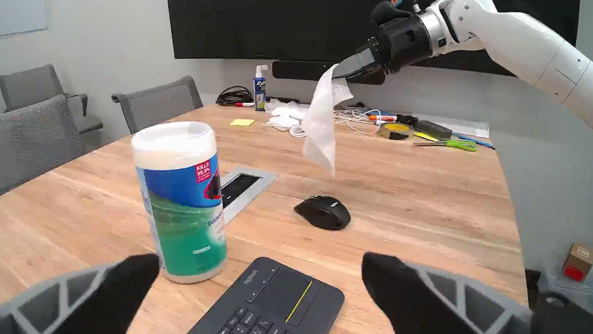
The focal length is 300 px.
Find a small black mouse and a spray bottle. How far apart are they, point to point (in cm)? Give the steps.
Small black mouse: at (323, 211), depth ~ 53.6 cm
Spray bottle: at (260, 88), depth ~ 128.4 cm
Difference in the image plane ~ 45.4 cm
Depth difference = 128.4 - 53.6 = 74.8 cm
Total distance = sqrt(difference in the image plane**2 + depth difference**2) = sqrt(45.4**2 + 74.8**2) = 87.5 cm
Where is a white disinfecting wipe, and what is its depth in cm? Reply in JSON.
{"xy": [321, 125], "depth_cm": 49.0}
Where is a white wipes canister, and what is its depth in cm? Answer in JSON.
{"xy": [183, 202], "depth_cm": 37.3}
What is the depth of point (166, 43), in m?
1.68
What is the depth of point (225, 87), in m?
1.62
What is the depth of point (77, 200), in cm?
66.2
